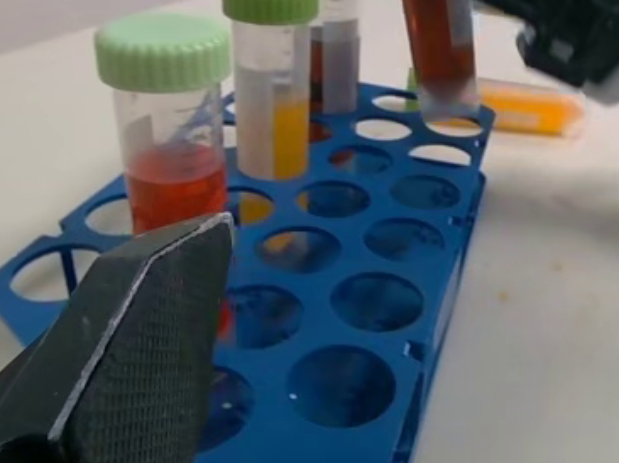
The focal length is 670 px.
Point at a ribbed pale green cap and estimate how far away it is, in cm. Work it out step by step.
Position in the image: (153, 53)
Opposite edges: (97, 53), (229, 53)
Size in the image = 229 − 97 = 132 px
True size ≈ 3.3 cm
Depth = focal length × true size ÷ size in the image = 670 × 3.3 ÷ 132 = 16.8 cm
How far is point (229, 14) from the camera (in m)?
0.23
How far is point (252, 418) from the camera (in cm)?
15.9
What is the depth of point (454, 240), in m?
0.23
